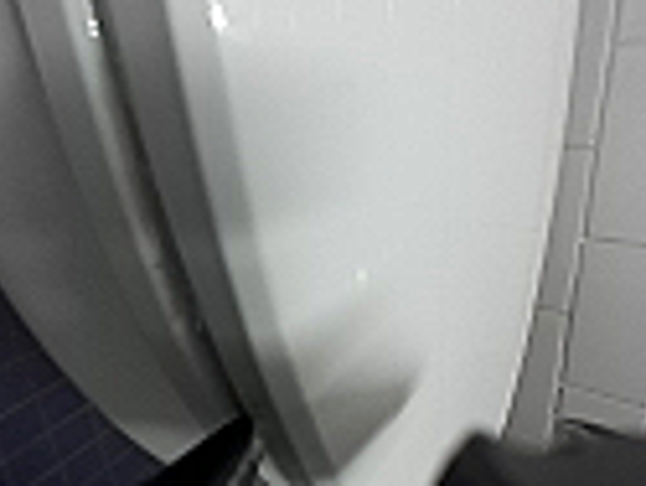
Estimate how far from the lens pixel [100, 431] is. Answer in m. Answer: 0.589 m.
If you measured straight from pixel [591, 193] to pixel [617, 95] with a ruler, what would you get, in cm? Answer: 8.0 cm.
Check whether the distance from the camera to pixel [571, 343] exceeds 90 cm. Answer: No.
